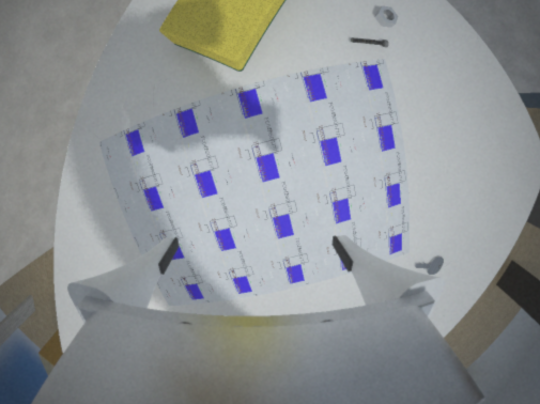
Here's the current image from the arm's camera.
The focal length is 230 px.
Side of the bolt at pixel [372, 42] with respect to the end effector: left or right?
Should be right.
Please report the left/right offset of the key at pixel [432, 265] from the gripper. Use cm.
22.4 centimeters right to line up with the key at pixel [432, 265].
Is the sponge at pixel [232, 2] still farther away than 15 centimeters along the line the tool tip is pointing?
Nope.
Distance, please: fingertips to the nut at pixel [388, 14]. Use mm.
roughly 239 millimeters
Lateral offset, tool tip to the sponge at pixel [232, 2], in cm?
That's 1.7 centimeters left.
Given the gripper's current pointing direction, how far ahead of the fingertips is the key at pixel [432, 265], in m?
The key at pixel [432, 265] is 0.087 meters ahead.
